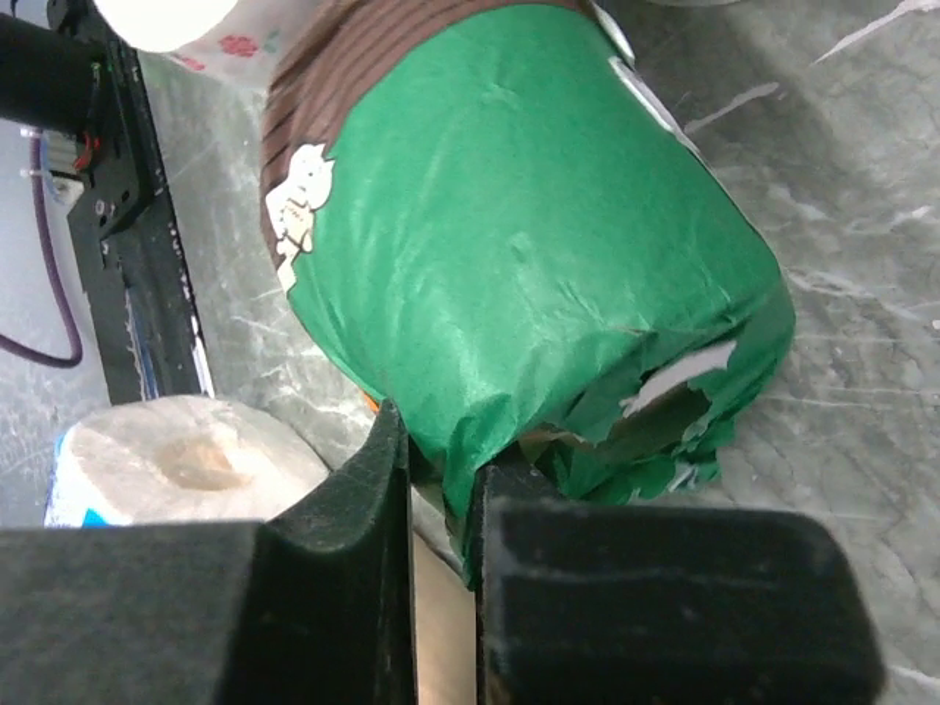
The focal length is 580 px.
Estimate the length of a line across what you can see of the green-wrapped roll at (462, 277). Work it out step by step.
True size ≈ 10.2 cm
Edge pixels: (335, 365), (680, 129)
Apparent size = √((680 - 335)² + (365 - 129)²) = 418 px
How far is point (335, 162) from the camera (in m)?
0.134
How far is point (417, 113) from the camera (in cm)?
12.3
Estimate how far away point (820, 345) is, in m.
0.171
